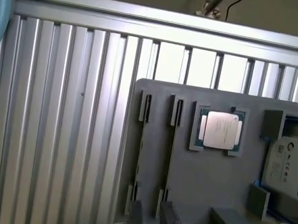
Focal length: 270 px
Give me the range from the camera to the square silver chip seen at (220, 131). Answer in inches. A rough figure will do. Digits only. 12
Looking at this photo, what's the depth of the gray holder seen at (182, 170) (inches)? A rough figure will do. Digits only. 13
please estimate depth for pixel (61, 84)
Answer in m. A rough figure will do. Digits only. 0.32
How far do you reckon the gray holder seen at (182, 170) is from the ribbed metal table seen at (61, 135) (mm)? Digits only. 155
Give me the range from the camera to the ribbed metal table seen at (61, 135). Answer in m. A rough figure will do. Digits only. 0.32
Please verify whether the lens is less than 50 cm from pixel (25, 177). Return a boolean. True
